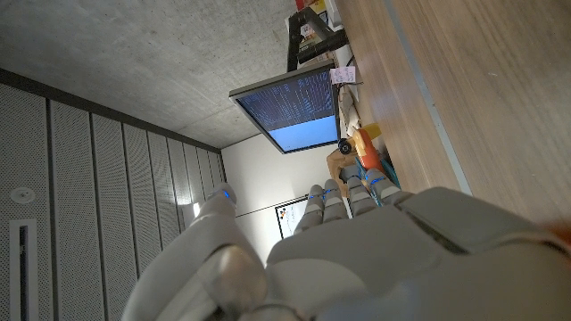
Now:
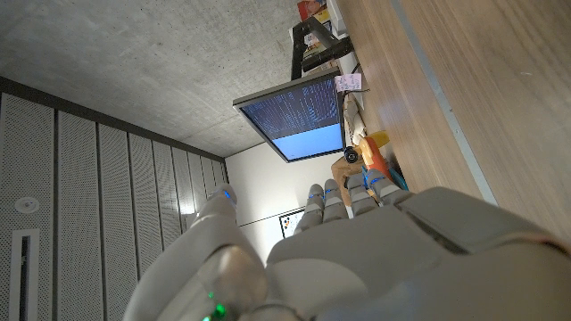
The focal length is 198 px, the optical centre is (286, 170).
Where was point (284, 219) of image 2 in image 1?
[279, 210]
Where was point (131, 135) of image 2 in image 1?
[125, 125]
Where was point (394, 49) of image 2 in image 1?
[385, 44]
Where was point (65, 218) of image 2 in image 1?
[62, 209]
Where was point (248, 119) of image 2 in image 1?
[244, 110]
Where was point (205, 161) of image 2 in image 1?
[201, 153]
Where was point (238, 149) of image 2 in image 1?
[234, 140]
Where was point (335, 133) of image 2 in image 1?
[330, 125]
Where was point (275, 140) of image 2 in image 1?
[271, 131]
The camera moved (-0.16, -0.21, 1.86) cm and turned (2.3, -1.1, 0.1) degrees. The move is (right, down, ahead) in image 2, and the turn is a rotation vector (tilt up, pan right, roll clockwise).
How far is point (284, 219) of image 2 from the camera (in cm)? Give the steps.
Match in image 1: (279, 210)
Lens distortion: small
Without the rotation = (279, 210) rotated by (-2.3, 1.1, -0.1) degrees = (283, 218)
Shift in x = 283 - 284 = -1 px, too small to triangulate
Estimated depth: about 201.7 cm
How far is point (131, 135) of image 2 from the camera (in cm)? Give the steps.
Match in image 1: (125, 125)
Lens distortion: small
Without the rotation = (125, 125) rotated by (-2.3, 1.1, -0.1) degrees = (132, 134)
Shift in x = 132 - 131 = 1 px, too small to triangulate
Estimated depth: about 150.3 cm
